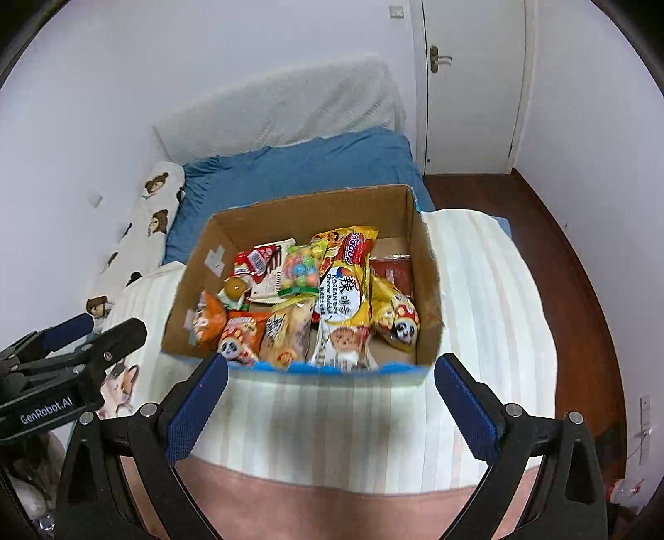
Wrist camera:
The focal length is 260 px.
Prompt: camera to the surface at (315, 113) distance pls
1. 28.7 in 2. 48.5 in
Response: 2

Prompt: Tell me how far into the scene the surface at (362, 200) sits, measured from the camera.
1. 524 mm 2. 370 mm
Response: 2

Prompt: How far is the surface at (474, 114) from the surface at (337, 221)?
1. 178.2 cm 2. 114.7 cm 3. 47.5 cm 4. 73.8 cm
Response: 1

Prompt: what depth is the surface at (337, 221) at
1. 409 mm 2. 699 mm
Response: 1

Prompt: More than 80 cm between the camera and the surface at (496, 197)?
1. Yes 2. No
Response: 1

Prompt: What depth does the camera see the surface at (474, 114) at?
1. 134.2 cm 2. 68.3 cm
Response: 1

